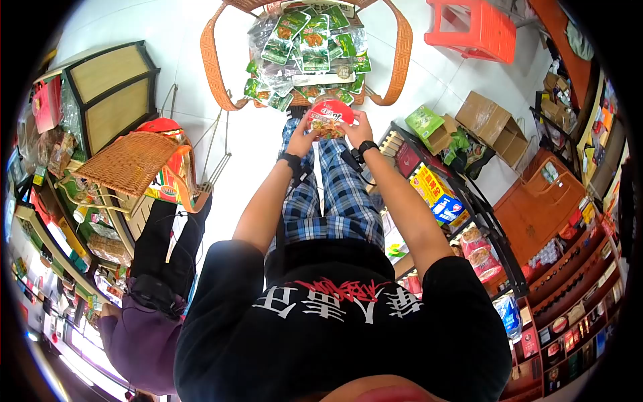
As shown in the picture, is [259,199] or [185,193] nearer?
[259,199]

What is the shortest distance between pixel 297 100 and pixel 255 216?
0.499 m

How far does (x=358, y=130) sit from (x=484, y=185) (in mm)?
1494

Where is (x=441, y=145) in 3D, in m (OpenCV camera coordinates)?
(0.711, -0.386, 1.023)

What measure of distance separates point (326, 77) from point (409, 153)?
79.7 cm

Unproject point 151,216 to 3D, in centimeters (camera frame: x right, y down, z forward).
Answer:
(-111.8, 3.7, 102.2)

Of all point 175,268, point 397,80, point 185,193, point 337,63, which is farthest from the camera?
point 175,268

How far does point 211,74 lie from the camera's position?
393mm

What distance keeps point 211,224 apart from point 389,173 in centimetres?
143.4

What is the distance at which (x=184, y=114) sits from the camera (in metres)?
0.992

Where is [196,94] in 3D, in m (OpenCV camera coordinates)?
(-0.739, -0.690, 0.915)

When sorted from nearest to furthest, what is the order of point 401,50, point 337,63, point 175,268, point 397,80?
point 401,50 < point 397,80 < point 337,63 < point 175,268

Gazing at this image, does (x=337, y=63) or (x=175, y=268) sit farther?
(x=175, y=268)

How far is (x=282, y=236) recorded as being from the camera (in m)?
0.568

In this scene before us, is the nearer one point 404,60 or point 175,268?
point 404,60

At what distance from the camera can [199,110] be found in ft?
3.243

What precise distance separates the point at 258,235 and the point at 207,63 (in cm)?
45.6

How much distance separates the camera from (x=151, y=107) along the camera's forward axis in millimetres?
839

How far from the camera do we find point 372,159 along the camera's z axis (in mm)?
491

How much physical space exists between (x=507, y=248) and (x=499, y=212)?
122.3cm

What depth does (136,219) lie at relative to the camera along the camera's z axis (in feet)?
3.433

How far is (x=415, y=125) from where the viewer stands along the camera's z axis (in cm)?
105.8

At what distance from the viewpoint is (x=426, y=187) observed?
816mm
